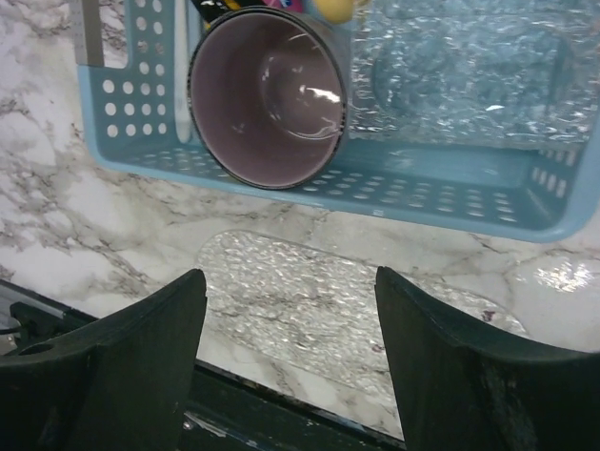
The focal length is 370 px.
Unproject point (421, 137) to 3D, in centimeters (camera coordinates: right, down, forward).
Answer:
(5.7, -4.1, 17.5)

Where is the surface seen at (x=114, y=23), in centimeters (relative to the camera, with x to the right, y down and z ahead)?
(-16.0, -17.5, 32.2)

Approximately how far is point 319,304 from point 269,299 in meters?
0.05

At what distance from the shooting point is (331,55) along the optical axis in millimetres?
167

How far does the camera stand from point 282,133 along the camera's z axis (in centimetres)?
26.5

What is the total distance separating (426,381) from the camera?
0.284 feet

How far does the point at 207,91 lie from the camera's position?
8.11 inches

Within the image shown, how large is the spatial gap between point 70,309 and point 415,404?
48.0 centimetres

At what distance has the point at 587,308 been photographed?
24.0cm

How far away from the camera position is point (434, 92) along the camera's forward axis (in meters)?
0.17

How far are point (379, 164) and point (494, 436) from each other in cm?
22.2

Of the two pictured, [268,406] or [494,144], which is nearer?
[494,144]

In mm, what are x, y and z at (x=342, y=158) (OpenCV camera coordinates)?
(31, -49, 275)

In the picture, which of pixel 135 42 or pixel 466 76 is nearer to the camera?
pixel 466 76

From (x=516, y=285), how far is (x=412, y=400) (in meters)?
0.20

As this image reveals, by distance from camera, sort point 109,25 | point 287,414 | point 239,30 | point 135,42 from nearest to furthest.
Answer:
point 239,30 → point 135,42 → point 109,25 → point 287,414

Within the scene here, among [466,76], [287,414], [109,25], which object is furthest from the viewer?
[287,414]

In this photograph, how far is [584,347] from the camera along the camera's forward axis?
247 millimetres

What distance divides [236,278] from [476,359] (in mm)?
297

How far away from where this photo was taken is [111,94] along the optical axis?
26.1 cm

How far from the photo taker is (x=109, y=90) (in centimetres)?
25.9

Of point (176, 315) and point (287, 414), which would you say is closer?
point (176, 315)
